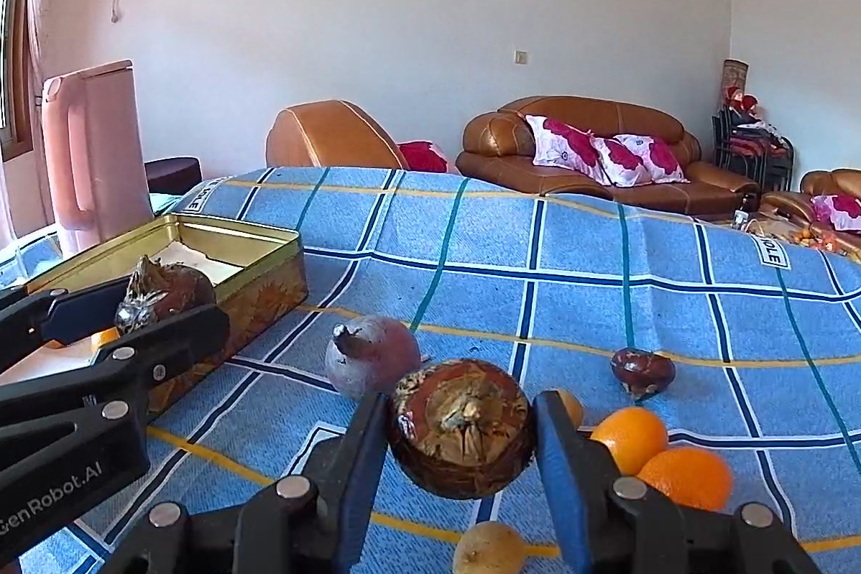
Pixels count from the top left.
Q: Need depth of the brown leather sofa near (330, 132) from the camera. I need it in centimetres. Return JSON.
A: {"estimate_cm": 127.8}
